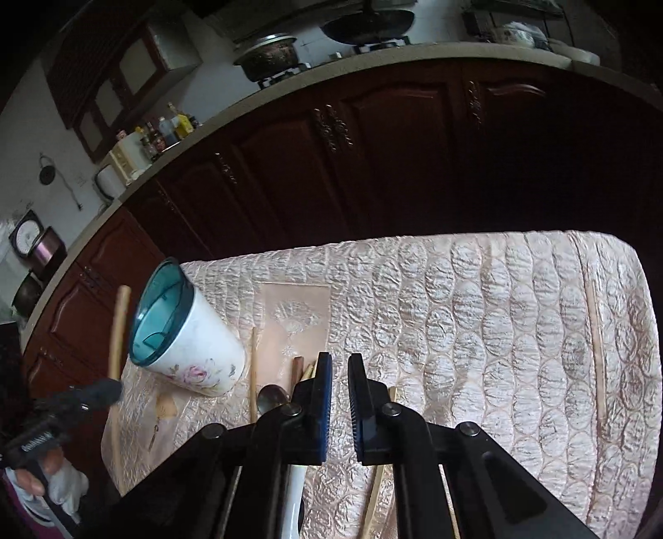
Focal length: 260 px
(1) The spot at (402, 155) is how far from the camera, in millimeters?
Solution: 675 mm.
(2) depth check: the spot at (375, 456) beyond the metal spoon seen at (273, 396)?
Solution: No.
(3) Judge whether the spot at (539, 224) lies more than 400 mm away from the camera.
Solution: Yes.
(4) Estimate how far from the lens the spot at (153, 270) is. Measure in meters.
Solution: 1.201 m.
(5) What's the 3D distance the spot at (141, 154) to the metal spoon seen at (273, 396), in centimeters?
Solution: 163.4 cm.
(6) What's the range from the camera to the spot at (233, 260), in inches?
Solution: 14.6 in.
